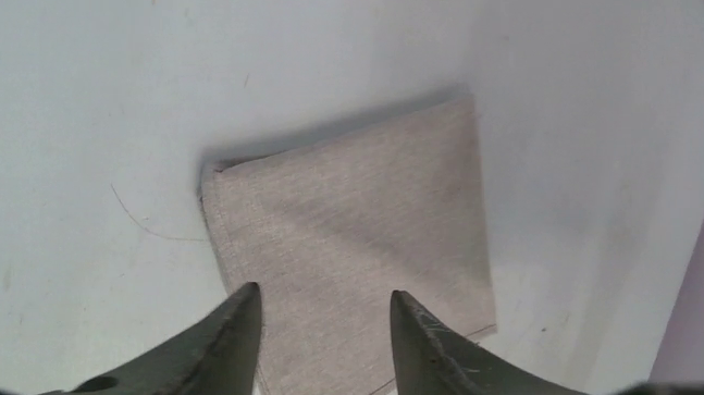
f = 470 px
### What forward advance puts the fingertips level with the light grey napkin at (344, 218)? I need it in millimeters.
Close to 172 millimeters.

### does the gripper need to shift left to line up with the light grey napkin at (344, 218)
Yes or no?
no

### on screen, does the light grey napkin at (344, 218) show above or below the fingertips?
In the 2D image, the light grey napkin at (344, 218) is above the fingertips.

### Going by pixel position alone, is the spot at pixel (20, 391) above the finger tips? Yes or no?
No.

